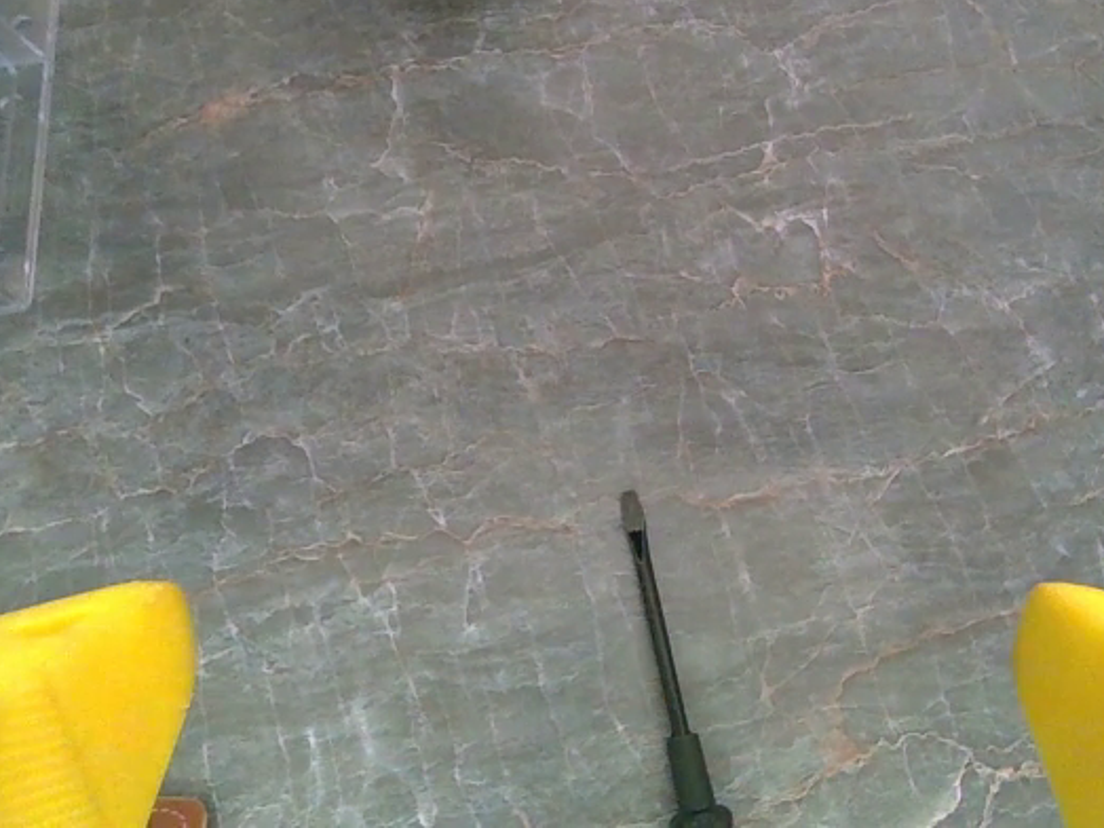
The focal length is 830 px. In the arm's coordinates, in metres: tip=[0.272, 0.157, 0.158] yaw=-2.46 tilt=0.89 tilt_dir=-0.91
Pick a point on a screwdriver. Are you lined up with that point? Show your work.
Screwdriver: at (655, 628)
Going straight down, the gripper lands at: (595, 666)
Gap right in the picture ≈ 0.017 m
Gap up in the picture ≈ 0.010 m
Picture right, in the arm's axes = (cos(yaw), sin(yaw)) = (cos(-2.46), sin(-2.46)) = (-0.777, -0.630)
Picture up, in the arm's axes = (-sin(yaw), cos(yaw)) = (0.630, -0.777)
Move = gap right · picture right + gap up · picture up = 0.017 · (-0.777, -0.630) + 0.010 · (0.630, -0.777) = (-0.007, -0.018) m
Target = tip + move = (0.272, 0.157) + (-0.007, -0.018) = (0.265, 0.139) m
Length of the move = √((-0.007)² + (-0.018)²) = 0.019 m
Lined up (within 0.02 m)? 0.019 < 0.02, so yes
